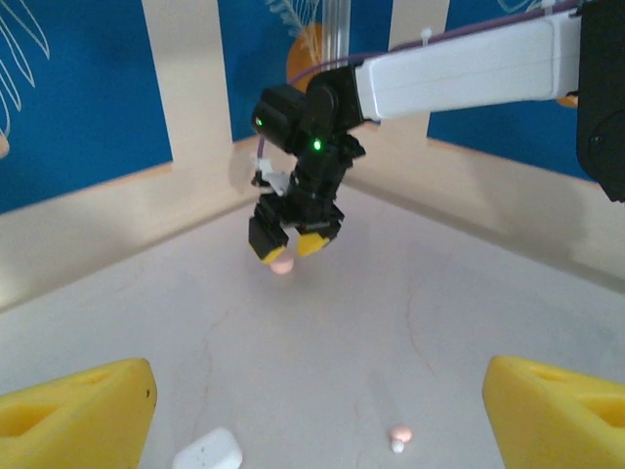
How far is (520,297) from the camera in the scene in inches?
21.98

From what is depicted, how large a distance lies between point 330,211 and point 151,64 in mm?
349

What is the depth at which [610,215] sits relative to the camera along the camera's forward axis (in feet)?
1.970

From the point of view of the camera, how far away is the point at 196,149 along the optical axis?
0.676m

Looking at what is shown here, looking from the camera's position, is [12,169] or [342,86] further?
[12,169]

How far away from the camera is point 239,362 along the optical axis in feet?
1.502

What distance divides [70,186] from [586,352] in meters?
0.726

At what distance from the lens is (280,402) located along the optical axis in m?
0.415

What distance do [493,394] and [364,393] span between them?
14.35 inches

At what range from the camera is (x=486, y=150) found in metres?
0.696

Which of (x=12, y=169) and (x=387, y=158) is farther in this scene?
(x=387, y=158)

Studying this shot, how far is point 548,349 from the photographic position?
18.78 inches

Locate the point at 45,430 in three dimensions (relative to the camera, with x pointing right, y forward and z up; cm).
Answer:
(-4.4, 6.2, -3.2)

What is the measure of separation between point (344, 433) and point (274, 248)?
0.735 ft

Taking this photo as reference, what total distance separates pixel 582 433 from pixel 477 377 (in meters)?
0.430

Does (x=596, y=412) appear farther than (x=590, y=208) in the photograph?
No

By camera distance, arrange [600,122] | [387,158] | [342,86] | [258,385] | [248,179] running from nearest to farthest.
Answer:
[600,122] → [342,86] → [258,385] → [248,179] → [387,158]

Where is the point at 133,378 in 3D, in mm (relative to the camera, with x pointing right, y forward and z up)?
(-40, 85, -32)

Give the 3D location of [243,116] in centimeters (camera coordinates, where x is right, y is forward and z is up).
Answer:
(-13.2, 72.7, 22.2)

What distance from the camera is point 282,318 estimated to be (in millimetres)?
521

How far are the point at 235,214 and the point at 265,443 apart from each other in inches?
18.14

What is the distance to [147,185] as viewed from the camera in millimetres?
634

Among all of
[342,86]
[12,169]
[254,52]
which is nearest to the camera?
[342,86]
